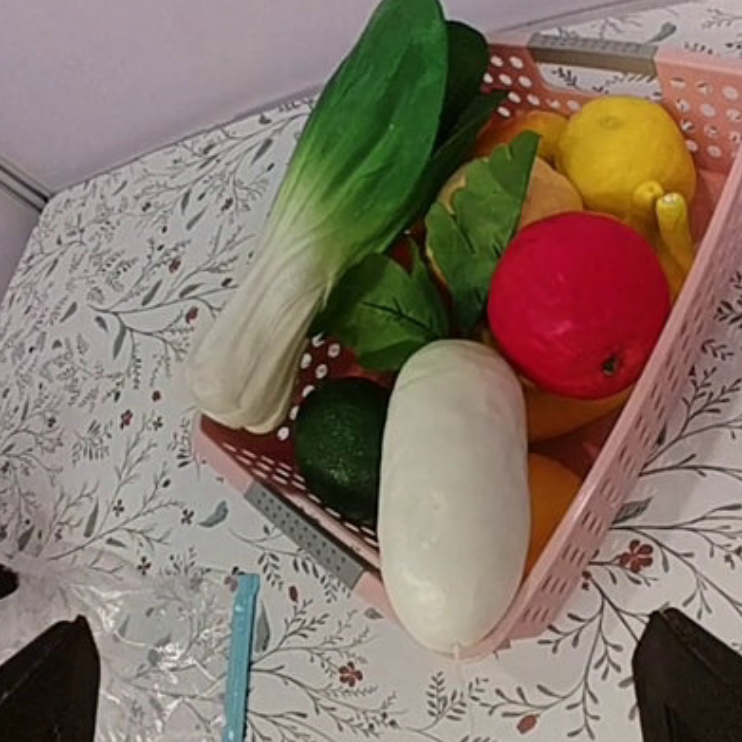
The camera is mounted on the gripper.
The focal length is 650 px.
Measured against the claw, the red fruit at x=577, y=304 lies right.
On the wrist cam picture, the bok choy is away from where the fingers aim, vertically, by 7 millimetres up.
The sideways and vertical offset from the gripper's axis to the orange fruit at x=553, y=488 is 77 millimetres right and 75 millimetres down.
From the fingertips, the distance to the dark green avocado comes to 220 millimetres.
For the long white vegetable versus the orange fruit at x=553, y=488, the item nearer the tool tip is the long white vegetable.
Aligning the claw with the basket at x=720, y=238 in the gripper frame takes 148 millimetres right and 21 millimetres up.
